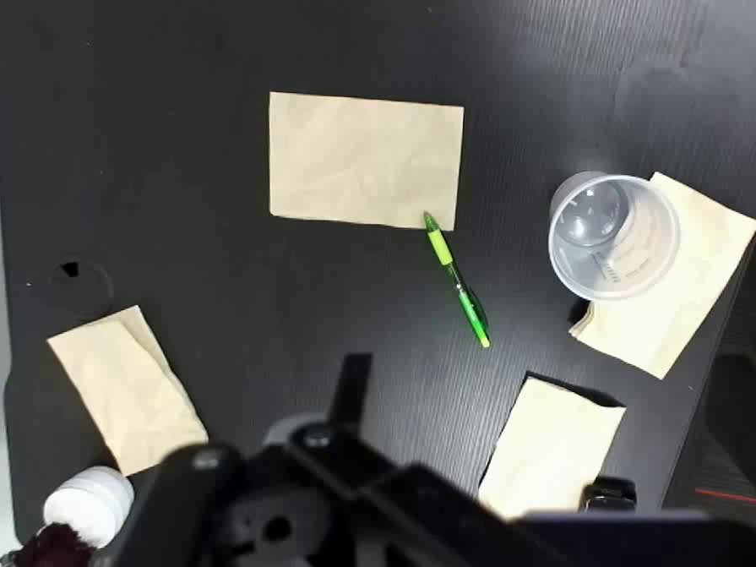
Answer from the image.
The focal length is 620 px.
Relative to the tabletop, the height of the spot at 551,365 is zero millimetres.
